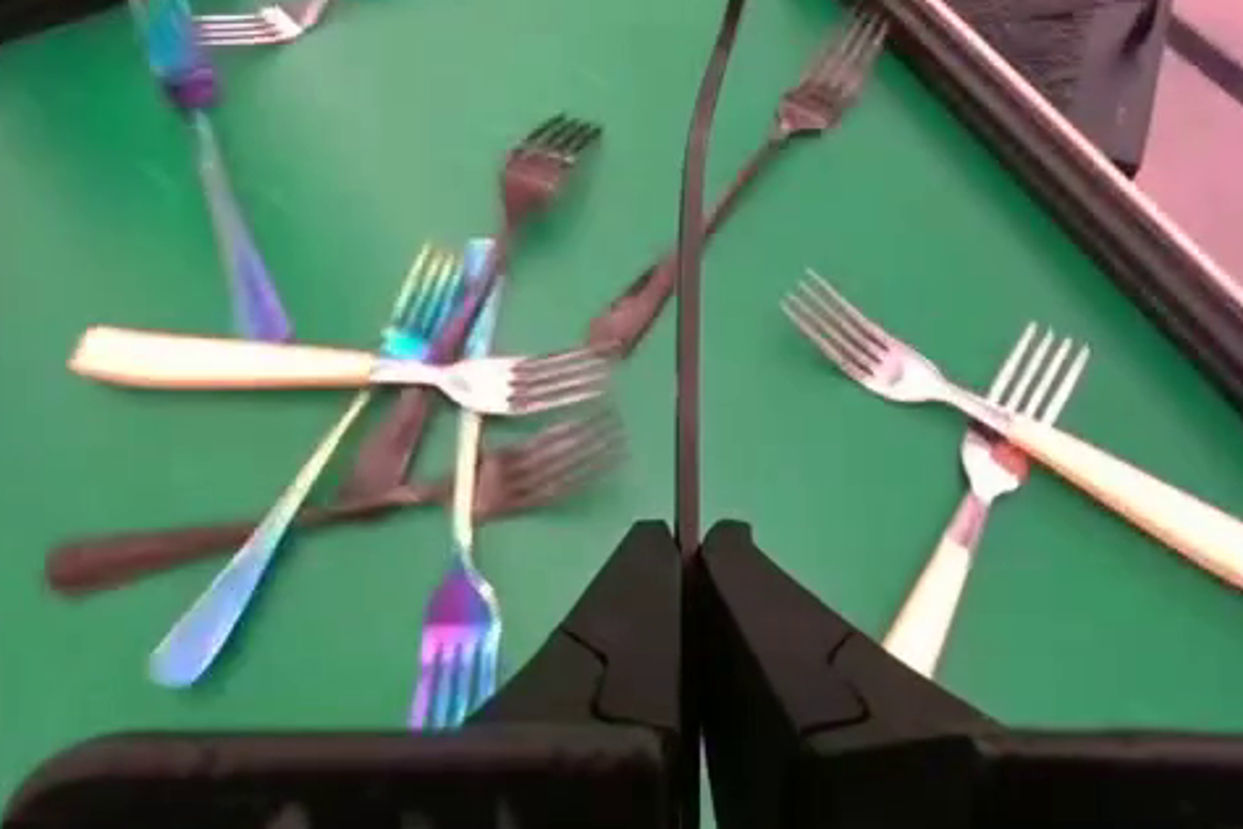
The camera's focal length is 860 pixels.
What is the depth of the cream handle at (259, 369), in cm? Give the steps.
True size ≈ 11.8 cm
Edges: (75, 352), (365, 380)
Size in the image = √((365 - 75)² + (380 - 352)²) = 291 px
Distance = focal length · true size / size in the image = 860 · 11.8 / 291 = 34.9 cm
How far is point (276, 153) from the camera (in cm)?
38.4
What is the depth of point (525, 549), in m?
0.30
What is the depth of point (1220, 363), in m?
0.32
